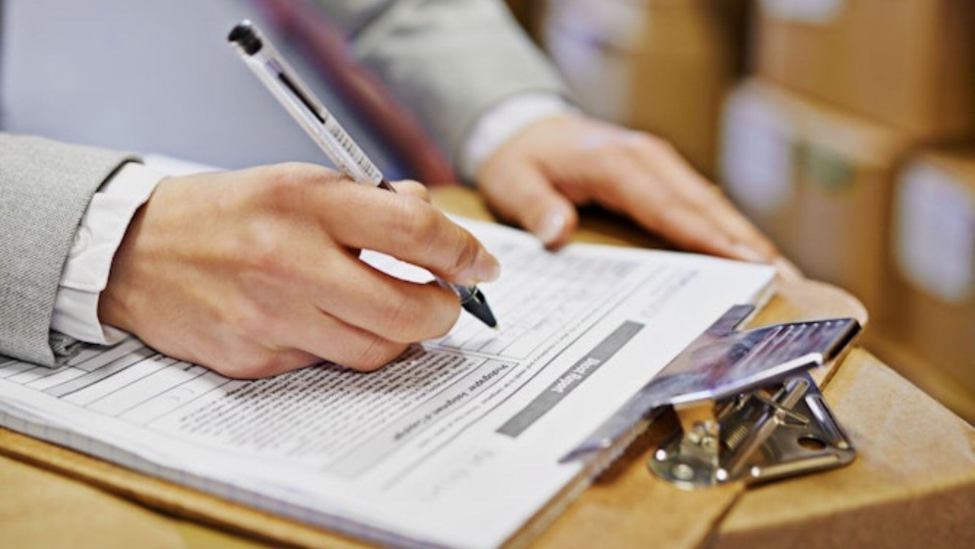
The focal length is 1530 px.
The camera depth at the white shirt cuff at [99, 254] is twenty-two inches.
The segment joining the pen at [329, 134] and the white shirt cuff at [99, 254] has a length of four inches.
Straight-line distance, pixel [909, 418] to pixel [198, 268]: ten inches.
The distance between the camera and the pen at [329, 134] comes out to twenty-one inches.
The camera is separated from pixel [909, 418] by twenty-one inches.
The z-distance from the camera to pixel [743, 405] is twenty inches.
